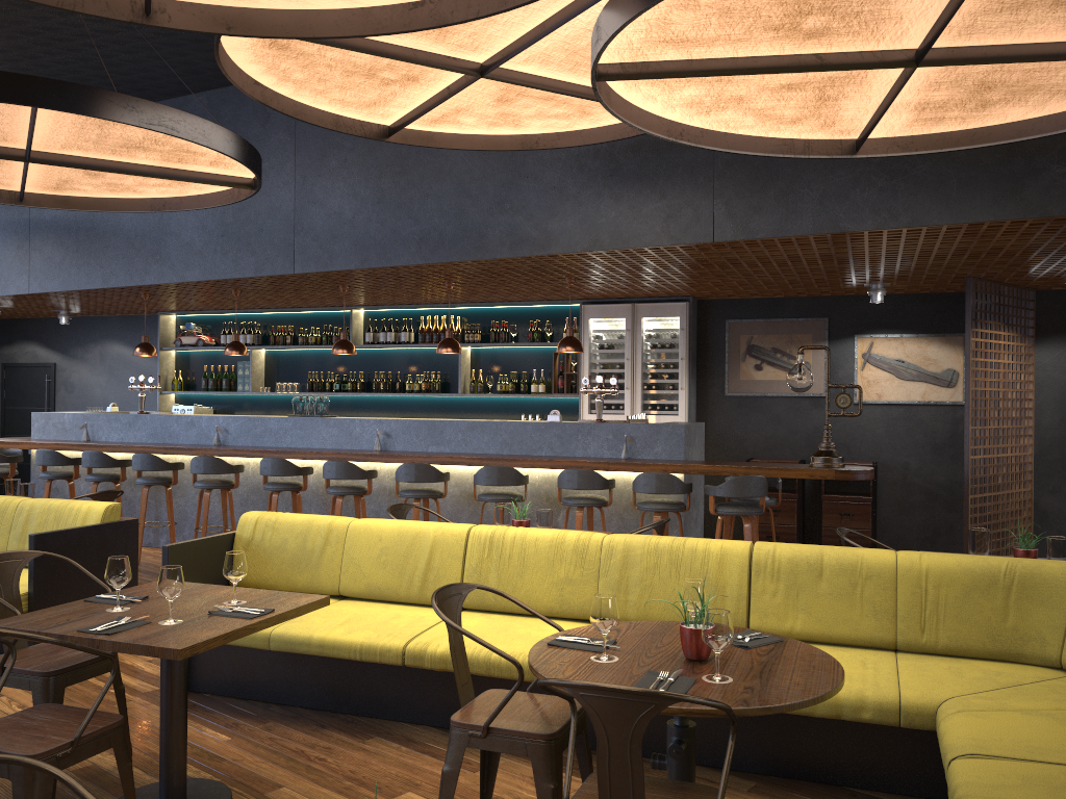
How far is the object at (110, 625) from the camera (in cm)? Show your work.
Endpoints: (88, 633), (148, 616)
Actual size ≈ 22.6 cm
Size in the image = √((148 - 88)² + (633 - 616)²) = 62 px
Focal length ≈ 920 px
Depth = focal length × actual size / size in the image = 920 × 22.6 / 62 = 335.4 cm
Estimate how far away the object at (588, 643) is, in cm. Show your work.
Endpoints: (551, 639), (619, 648)
Actual size ≈ 23.5 cm
Size in the image = √((619 - 551)² + (648 - 639)²) = 69 px
Depth = focal length × actual size / size in the image = 920 × 23.5 / 69 = 313.3 cm
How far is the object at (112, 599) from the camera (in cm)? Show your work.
Endpoints: (85, 598), (148, 598)
Actual size ≈ 25.8 cm
Size in the image = 148 - 85 = 63 px
Depth = focal length × actual size / size in the image = 920 × 25.8 / 63 = 376.8 cm
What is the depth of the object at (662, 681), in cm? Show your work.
Endpoints: (640, 678), (693, 685)
Actual size ≈ 15.8 cm
Size in the image = √((693 - 640)² + (685 - 678)²) = 53 px
Depth = focal length × actual size / size in the image = 920 × 15.8 / 53 = 274.3 cm
